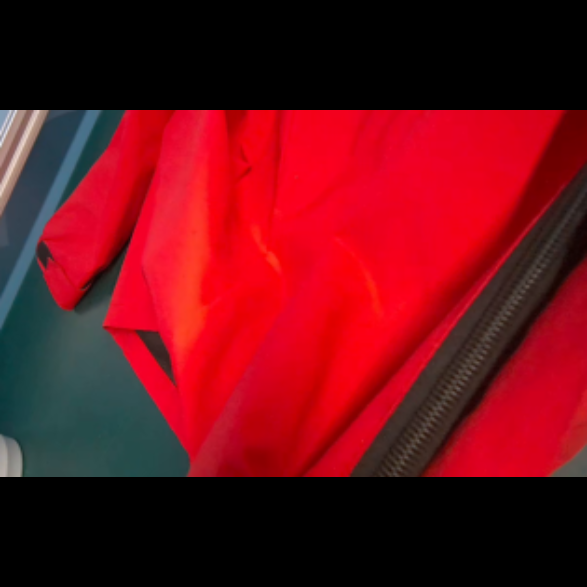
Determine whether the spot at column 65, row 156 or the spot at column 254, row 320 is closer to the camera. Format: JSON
{"result": "spot at column 254, row 320"}

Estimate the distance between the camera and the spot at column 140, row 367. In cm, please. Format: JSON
{"result_cm": 28.6}

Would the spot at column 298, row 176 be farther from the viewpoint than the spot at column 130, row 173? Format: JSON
{"result": false}

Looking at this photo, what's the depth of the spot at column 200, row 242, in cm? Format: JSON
{"result_cm": 24.6}

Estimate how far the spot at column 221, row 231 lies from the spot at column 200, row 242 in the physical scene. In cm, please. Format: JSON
{"result_cm": 2.1}

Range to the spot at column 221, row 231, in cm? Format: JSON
{"result_cm": 25.8}

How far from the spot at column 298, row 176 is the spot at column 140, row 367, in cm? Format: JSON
{"result_cm": 20.7}

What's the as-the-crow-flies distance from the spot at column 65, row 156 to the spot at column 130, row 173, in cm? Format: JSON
{"result_cm": 24.7}

